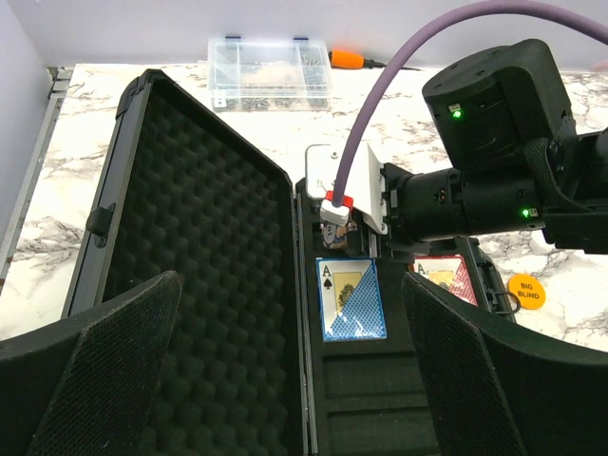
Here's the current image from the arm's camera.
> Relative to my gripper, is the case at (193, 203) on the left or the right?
left
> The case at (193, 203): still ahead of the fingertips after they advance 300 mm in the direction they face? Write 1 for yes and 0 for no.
0
